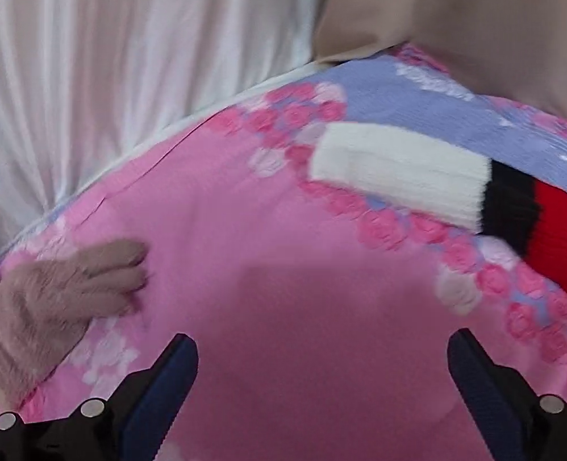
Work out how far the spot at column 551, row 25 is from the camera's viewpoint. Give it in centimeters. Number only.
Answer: 26.6
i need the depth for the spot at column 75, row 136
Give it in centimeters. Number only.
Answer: 27.2
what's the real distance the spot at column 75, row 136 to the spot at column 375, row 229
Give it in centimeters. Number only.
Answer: 27.4
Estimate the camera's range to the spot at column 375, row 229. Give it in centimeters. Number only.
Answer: 25.3
